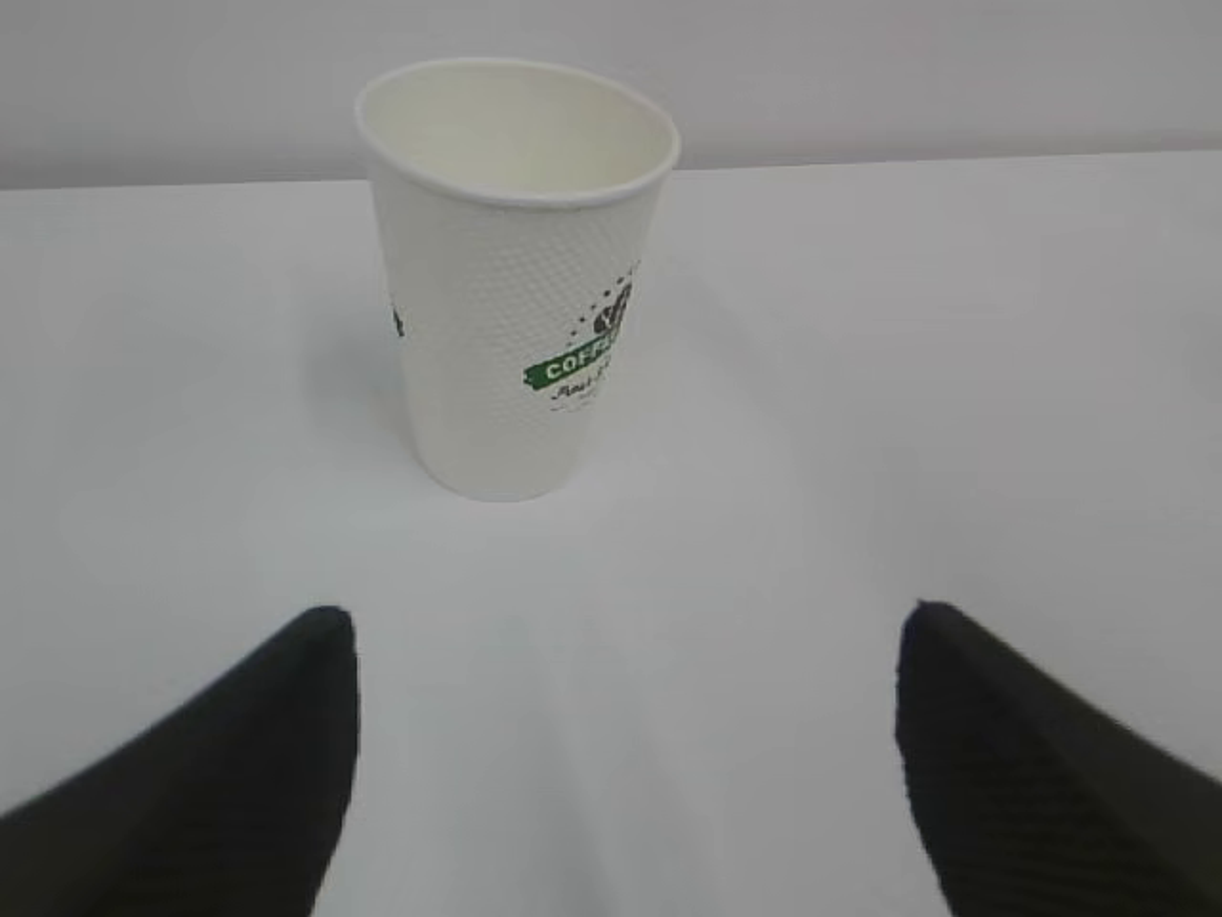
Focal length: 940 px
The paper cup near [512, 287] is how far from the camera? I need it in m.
around 0.240 metres

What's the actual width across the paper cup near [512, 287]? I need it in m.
around 0.071 metres

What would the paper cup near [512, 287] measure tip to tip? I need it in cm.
around 12.6 centimetres

